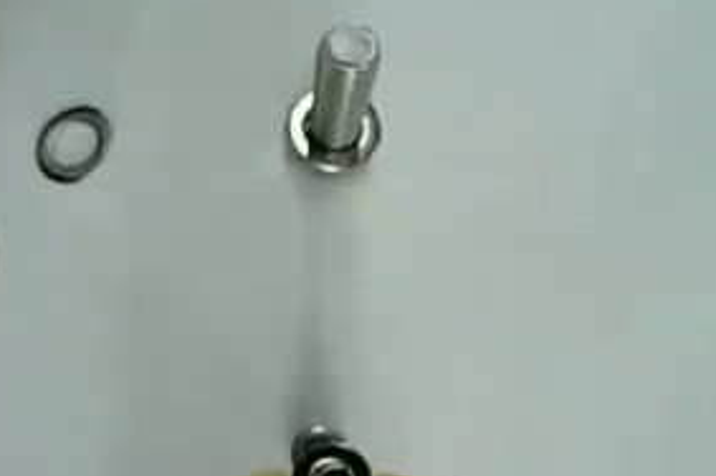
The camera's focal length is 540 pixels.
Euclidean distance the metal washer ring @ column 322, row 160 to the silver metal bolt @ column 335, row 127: 1.8 centimetres
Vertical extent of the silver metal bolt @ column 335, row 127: 6.6 centimetres
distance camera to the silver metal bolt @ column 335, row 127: 18.2 centimetres
